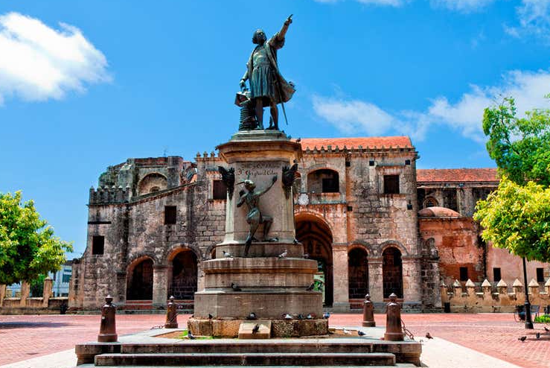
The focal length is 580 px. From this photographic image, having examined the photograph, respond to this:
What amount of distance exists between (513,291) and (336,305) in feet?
37.2

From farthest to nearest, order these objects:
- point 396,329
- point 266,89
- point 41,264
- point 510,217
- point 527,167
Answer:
1. point 527,167
2. point 41,264
3. point 510,217
4. point 266,89
5. point 396,329

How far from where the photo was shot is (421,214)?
133ft

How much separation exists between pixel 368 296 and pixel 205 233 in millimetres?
21812

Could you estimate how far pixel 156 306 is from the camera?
3589 centimetres

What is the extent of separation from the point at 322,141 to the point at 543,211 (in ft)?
77.4

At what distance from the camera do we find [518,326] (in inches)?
865

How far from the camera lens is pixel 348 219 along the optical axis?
35655 millimetres

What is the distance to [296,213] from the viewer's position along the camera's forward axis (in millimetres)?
35990

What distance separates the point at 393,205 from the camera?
35449 mm

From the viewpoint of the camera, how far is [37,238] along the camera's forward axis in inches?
1009

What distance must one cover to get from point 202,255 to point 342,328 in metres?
23.0

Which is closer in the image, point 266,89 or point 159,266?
point 266,89

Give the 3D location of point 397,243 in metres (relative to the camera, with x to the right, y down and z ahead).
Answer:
(7.38, 3.60, 34.98)

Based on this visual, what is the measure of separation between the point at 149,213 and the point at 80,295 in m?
6.58

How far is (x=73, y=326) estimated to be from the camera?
24.1 m

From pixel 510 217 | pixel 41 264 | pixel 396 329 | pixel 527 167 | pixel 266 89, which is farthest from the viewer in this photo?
pixel 527 167

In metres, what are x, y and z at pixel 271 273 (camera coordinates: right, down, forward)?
(-0.07, 1.81, 11.73)

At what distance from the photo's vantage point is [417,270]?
113 ft

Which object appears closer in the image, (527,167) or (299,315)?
(299,315)

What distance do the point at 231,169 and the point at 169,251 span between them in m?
24.9

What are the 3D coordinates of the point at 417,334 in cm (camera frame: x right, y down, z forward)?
(461, 484, 1876)
